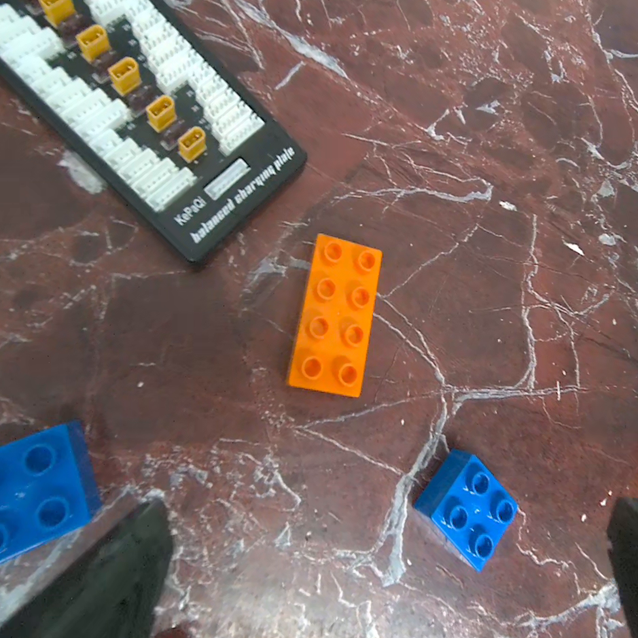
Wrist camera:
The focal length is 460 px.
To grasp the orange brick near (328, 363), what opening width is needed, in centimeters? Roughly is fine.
3
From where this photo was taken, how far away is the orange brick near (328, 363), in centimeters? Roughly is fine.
20
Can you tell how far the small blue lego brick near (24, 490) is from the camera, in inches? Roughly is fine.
6
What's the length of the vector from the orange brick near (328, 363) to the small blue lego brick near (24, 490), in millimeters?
107
